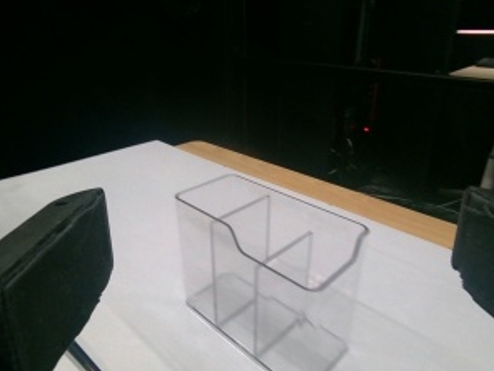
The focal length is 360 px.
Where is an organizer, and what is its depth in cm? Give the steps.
Position in the image: (236, 211)
Edge pixels: (248, 353), (276, 191)
Span in pixels = √((276 - 248)² + (353 - 191)²) = 164 px
True span ≈ 11.8 cm
Distance from the camera = focal length · true span / span in pixels = 360 · 11.8 / 164 = 25.9 cm
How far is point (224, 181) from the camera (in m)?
0.30
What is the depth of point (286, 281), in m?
0.21
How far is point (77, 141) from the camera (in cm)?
125.7
